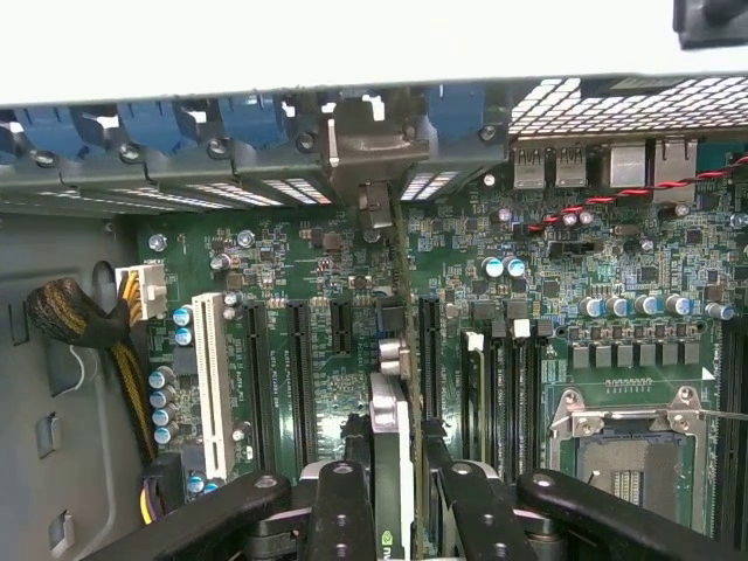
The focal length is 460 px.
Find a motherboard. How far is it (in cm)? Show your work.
Pixel: (567, 350)
Edges: (149, 341), (720, 355)
Size in the image = √((720 - 149)² + (355 - 341)²) = 571 px
Real size ≈ 27.6 cm
Distance = focal length × real size / size in the image = 460 × 27.6 / 571 = 22.2 cm
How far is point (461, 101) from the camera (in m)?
0.090
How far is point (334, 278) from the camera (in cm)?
21.8
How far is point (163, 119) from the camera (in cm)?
9.2
